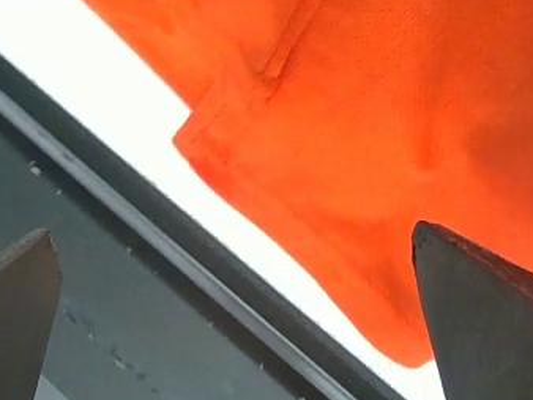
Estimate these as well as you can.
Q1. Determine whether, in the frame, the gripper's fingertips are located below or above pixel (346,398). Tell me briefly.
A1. In the frame, the gripper's fingertips are above pixel (346,398).

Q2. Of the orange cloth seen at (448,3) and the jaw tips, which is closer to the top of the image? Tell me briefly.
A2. The orange cloth seen at (448,3) is closer to the top edge than the jaw tips.

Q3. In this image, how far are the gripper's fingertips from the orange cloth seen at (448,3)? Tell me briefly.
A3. My estimate: 8.1 cm.

